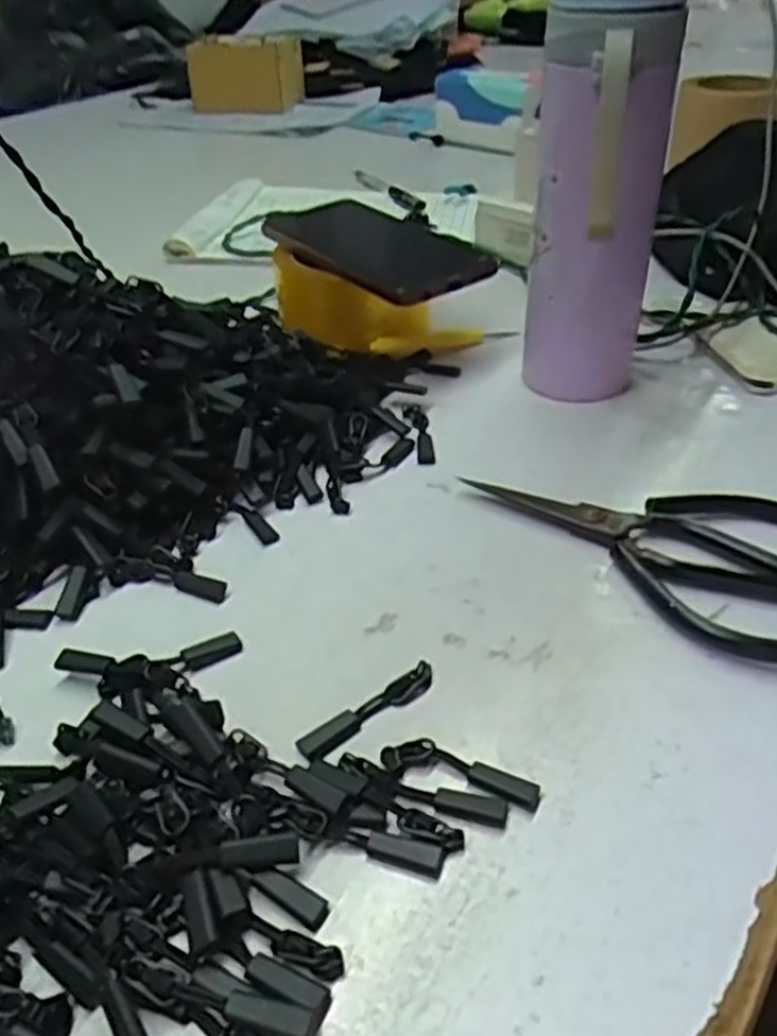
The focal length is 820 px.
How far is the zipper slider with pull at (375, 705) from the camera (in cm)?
30.1
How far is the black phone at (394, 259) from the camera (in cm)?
51.4
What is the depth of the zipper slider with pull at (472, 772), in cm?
28.0
